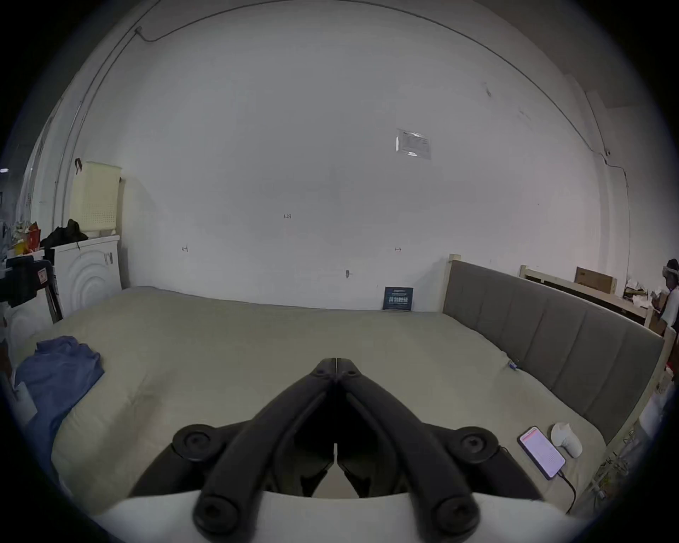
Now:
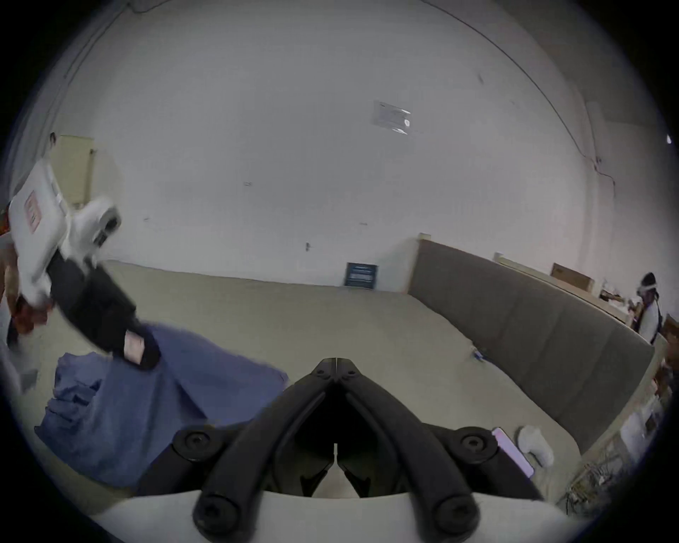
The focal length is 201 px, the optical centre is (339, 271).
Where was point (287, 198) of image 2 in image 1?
[325, 228]
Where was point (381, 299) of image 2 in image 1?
[416, 320]
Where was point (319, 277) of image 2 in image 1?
[358, 302]
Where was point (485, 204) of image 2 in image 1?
[506, 219]
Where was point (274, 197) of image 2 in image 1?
[313, 228]
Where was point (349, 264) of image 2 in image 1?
[387, 288]
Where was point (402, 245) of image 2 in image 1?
[434, 267]
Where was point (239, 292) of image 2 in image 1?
[286, 320]
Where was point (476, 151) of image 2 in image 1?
[493, 168]
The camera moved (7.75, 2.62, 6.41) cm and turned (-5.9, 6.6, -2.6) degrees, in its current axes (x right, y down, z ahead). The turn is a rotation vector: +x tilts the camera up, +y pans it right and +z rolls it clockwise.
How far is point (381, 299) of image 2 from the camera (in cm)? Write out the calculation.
Same point in image 1: (416, 320)
Lens distortion: small
With the camera's turn undone = (416, 320) rotated by (5.9, -6.6, 2.6) degrees = (388, 300)
Parallax in x = 388 - 381 = 7 px, too small to triangulate
Depth by eye ≈ 92.0 cm
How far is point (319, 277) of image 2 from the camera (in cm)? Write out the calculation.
Same point in image 1: (358, 302)
Lens distortion: small
With the camera's turn undone = (358, 302) rotated by (5.9, -6.6, 2.6) degrees = (334, 281)
Parallax in x = 334 - 319 = 15 px
Pixels from centre = 334 - 339 = -5 px
Depth = (focal length · move right - pixels from centre · move ahead) / parallax = (201 · 7.75 - (-5) · 6.41) / 15 = (1557.75 - (-32.05)) / 15 = 1589.8 / 15 = 106.0 cm
